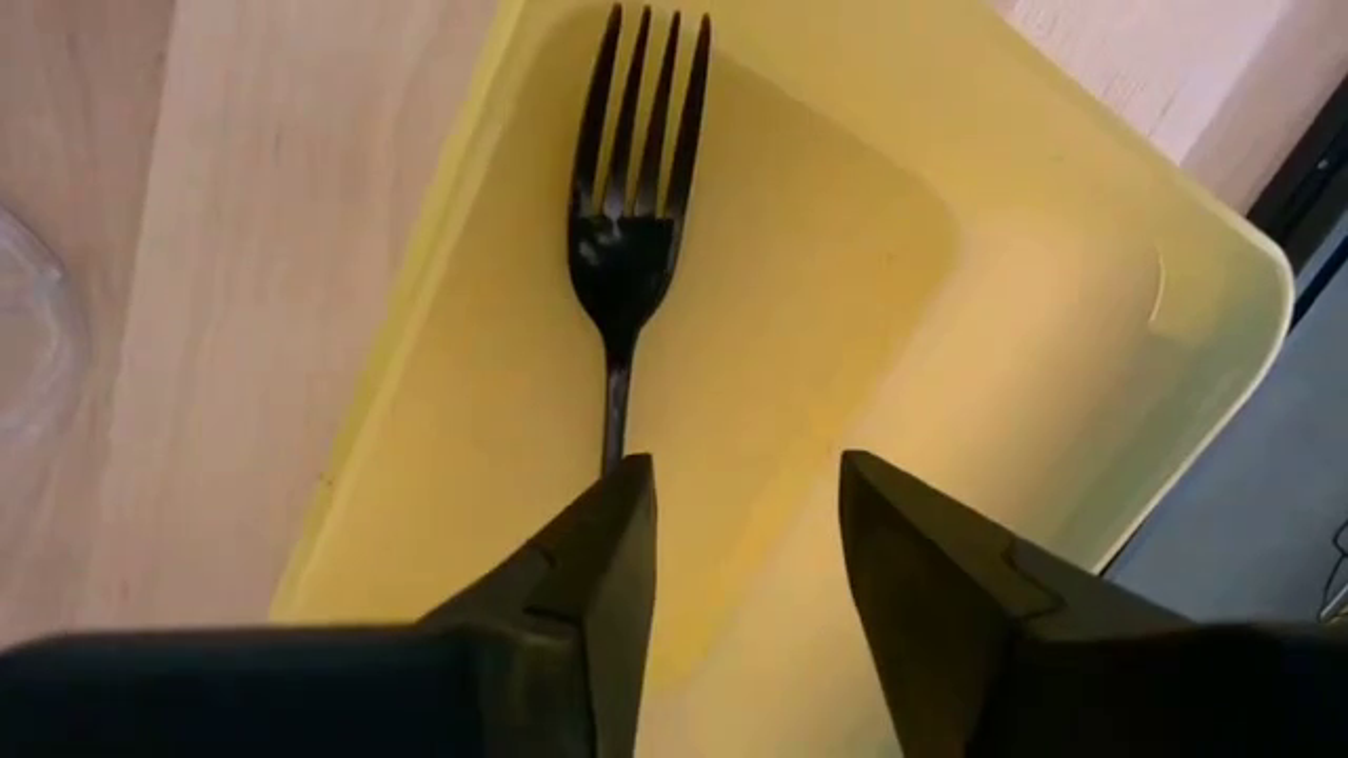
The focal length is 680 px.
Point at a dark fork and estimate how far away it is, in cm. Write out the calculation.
Location: (624, 232)
Edge pixels: (570, 230), (676, 246)
Span in the image = √((676 − 570)² + (246 − 230)²) = 107 px
Physical span ≈ 2.2 cm
Distance = focal length × physical span ÷ span in the image = 680 × 2.2 ÷ 107 = 14.0 cm
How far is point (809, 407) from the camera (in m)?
0.17
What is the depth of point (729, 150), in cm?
13.9
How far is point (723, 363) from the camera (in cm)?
16.2
